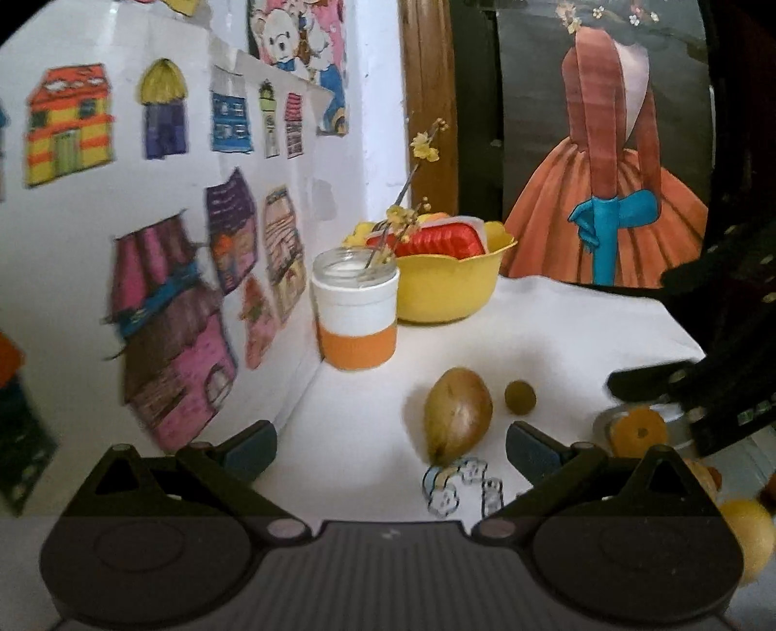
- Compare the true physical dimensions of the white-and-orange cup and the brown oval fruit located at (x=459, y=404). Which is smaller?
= brown oval fruit
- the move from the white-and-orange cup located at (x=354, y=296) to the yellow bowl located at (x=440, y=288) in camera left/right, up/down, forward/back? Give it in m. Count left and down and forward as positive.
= [-0.086, -0.018, +0.071]
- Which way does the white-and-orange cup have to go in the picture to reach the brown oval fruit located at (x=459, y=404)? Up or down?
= down
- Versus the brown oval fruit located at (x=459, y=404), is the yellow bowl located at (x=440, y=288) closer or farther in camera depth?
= farther
